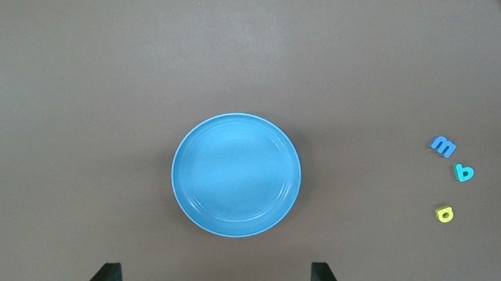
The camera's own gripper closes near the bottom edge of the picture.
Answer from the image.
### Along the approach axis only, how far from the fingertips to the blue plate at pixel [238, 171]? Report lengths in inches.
Roughly 13.6in ahead of the tips.

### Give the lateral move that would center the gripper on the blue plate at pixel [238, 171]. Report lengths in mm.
10mm right to line up with the blue plate at pixel [238, 171].

